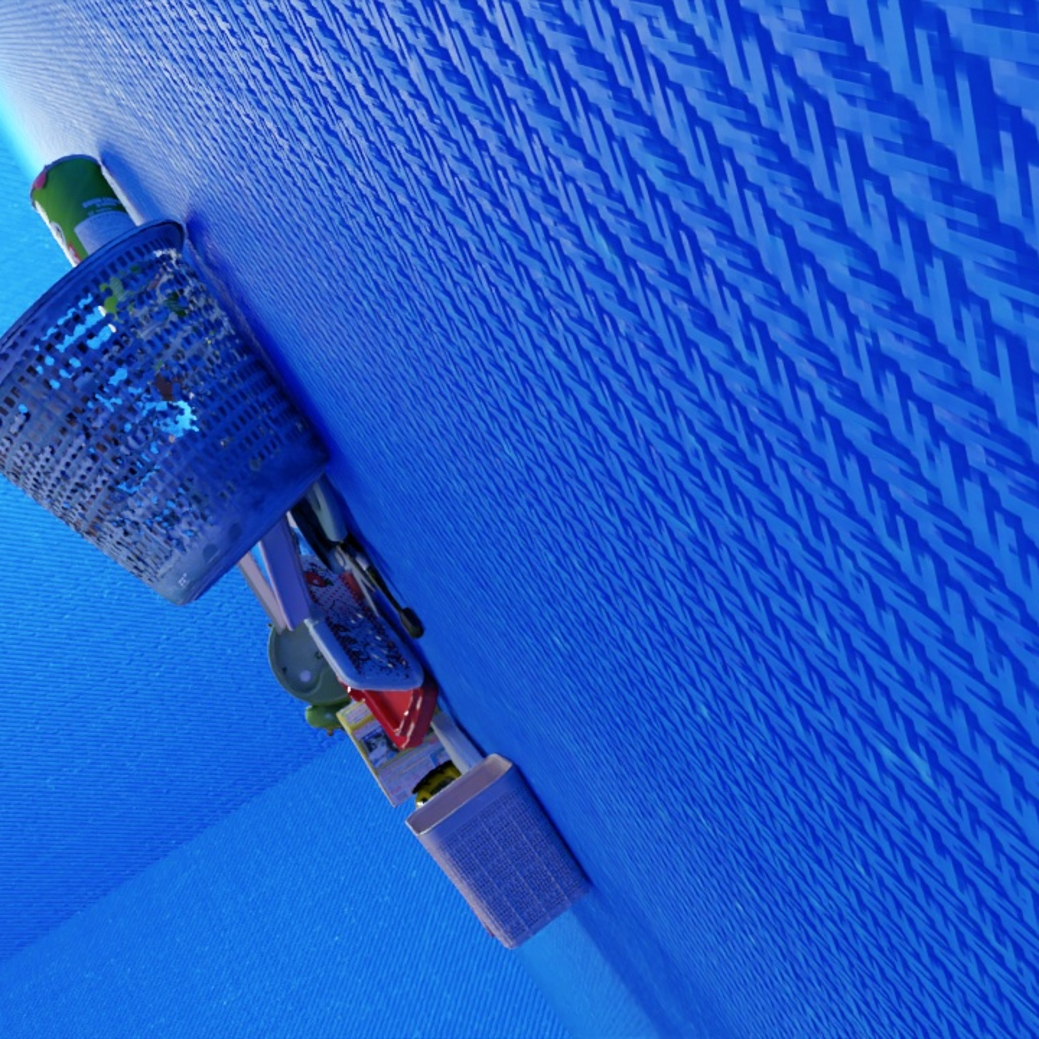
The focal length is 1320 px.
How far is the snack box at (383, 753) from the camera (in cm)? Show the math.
Opposite edges: (349, 703), (411, 796)
True span across the line of sight ≈ 10.8 cm
Apparent span = √((411 - 349)² + (796 - 703)²) = 112 px
Depth = focal length × true span / apparent span = 1320 × 10.8 / 112 = 127.3 cm
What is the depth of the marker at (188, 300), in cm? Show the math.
Opposite edges: (168, 257), (205, 336)
True span across the line of sight ≈ 7.2 cm
Apparent span = √((205 - 168)² + (336 - 257)²) = 87 px
Depth = focal length × true span / apparent span = 1320 × 7.2 / 87 = 109.2 cm
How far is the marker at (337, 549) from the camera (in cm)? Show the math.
Opposite edges: (313, 486), (364, 599)
True span across the line of sight ≈ 10.9 cm
Apparent span = √((364 - 313)² + (599 - 486)²) = 124 px
Depth = focal length × true span / apparent span = 1320 × 10.9 / 124 = 116.0 cm
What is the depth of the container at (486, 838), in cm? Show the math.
Opposite edges: (449, 783), (552, 922)
True span across the line of sight ≈ 13.0 cm
Apparent span = √((552 - 449)² + (922 - 783)²) = 173 px
Depth = focal length × true span / apparent span = 1320 × 13.0 / 173 = 99.2 cm
